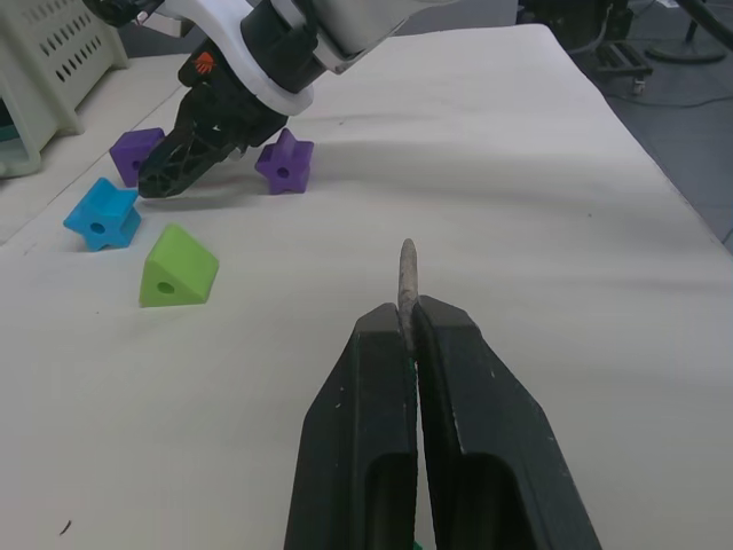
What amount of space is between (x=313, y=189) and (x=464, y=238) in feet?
0.348

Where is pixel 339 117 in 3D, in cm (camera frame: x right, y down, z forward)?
(-2.1, -12.8, 37.1)

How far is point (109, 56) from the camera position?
0.524 meters

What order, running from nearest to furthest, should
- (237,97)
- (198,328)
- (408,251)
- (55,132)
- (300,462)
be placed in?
1. (300,462)
2. (408,251)
3. (198,328)
4. (237,97)
5. (55,132)

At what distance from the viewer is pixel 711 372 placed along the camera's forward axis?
159 mm

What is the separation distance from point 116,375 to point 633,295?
22.2 centimetres

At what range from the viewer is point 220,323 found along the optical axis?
20.5 centimetres

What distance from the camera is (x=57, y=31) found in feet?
1.353

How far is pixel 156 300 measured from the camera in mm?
216

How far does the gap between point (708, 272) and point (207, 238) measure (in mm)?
250

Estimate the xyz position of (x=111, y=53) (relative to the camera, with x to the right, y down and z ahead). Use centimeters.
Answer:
(-30.1, -26.3, 53.4)

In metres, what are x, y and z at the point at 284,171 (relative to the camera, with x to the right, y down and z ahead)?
(-0.050, -0.064, 0.283)

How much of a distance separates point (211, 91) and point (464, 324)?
0.744 feet

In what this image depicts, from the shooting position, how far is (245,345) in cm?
19.4

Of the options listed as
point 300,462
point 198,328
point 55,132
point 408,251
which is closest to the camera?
point 300,462

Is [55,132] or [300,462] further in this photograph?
[55,132]

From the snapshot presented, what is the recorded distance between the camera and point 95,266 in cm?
25.1

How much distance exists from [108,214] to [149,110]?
237 millimetres

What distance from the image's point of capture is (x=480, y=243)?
8.96 inches

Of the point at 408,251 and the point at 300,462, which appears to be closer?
the point at 300,462

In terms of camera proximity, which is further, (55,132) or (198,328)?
(55,132)

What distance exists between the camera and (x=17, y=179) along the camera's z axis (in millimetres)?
348

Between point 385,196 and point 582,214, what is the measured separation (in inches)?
4.30
